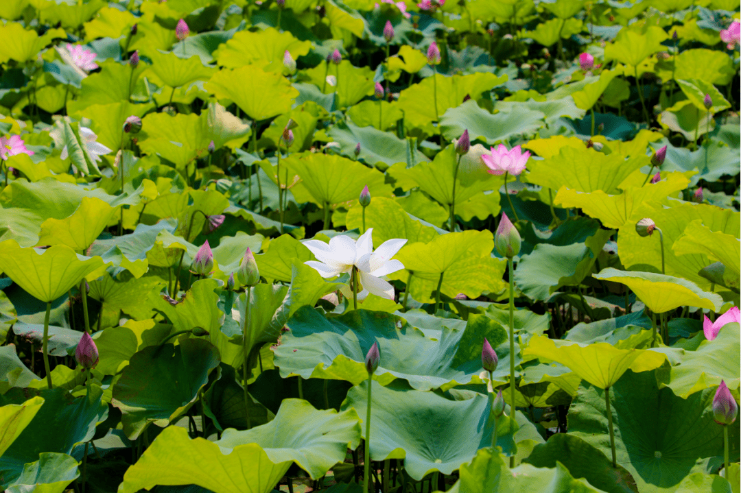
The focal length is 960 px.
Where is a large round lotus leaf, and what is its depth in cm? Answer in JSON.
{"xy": [395, 349], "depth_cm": 235.1}
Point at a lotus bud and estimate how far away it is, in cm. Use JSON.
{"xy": [507, 238], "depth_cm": 201.0}
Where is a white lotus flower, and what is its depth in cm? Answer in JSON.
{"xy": [359, 259], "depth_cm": 224.7}
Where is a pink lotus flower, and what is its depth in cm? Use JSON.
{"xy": [506, 160], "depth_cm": 305.0}
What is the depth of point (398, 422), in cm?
210.2
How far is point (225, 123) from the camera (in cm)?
381.5
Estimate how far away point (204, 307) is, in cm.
238.7
